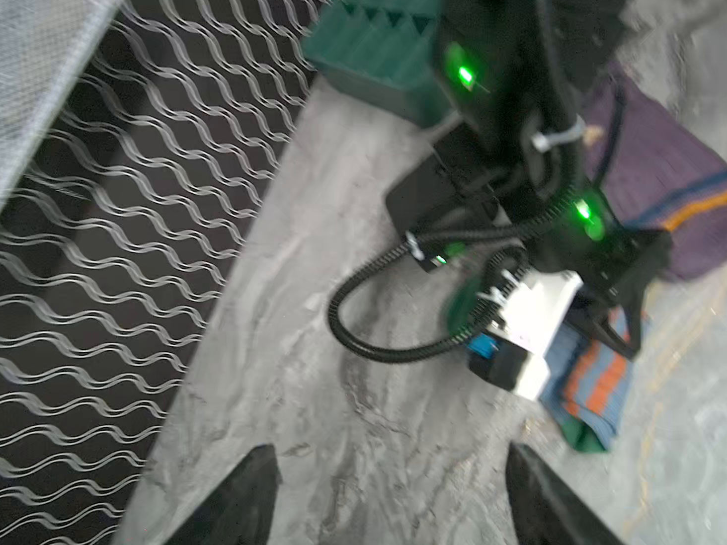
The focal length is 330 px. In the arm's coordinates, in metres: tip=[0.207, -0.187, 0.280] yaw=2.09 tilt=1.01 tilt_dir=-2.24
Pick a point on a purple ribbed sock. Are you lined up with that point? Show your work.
Purple ribbed sock: pixel (673, 168)
Spot straight below the gripper: (539, 452)
Gap right in the image: about 0.164 m
Gap up in the image: about 0.226 m
Image right, in the arm's axes = (cos(yaw), sin(yaw)) = (cos(2.09), sin(2.09)) = (-0.496, 0.868)
Image up, in the arm's axes = (-sin(yaw), cos(yaw)) = (-0.868, -0.496)
Move = gap right * image right + gap up * image up = 0.164 * (-0.496, 0.868) + 0.226 * (-0.868, -0.496) = (-0.278, 0.030) m
Target = tip + move = (0.207, -0.187) + (-0.278, 0.030) = (-0.071, -0.157) m
Length of the move = sqrt((-0.278)^2 + 0.030^2) = 0.280 m
Lined up (within 0.02 m)? 0.280 >= 0.02, so no
